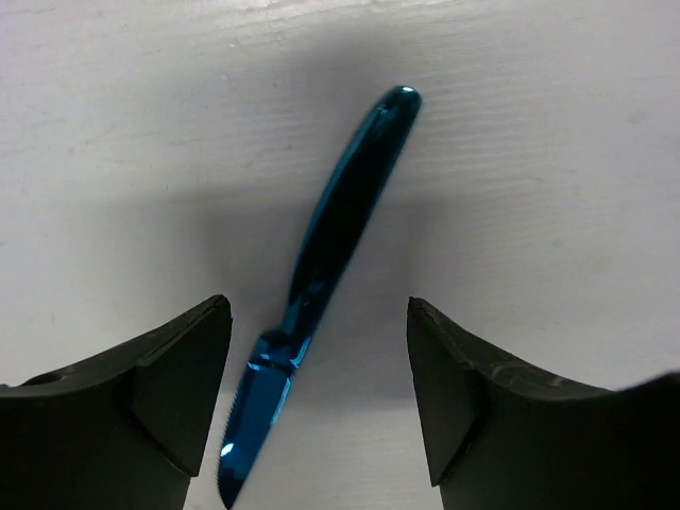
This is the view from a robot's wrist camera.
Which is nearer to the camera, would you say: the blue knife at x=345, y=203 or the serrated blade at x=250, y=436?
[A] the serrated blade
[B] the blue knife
B
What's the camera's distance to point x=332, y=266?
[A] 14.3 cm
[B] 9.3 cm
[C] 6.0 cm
A
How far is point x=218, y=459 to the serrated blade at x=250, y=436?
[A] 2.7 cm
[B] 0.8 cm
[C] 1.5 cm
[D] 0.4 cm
A
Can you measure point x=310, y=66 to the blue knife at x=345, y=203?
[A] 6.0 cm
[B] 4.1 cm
B
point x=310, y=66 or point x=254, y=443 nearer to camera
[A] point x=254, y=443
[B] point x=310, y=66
B
